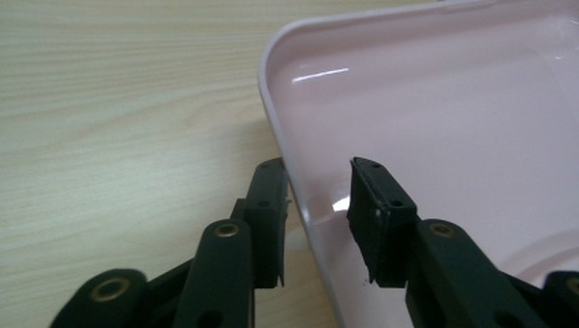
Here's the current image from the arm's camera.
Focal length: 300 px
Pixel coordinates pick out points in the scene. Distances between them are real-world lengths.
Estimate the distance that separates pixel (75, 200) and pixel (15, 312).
2.6 inches
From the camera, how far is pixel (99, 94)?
7.3 inches
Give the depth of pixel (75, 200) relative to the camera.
6.9 inches
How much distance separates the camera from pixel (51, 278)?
6.6 inches
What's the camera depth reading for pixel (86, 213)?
6.9 inches
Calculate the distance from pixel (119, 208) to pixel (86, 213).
0.7 inches
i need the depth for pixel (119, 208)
7.1 inches
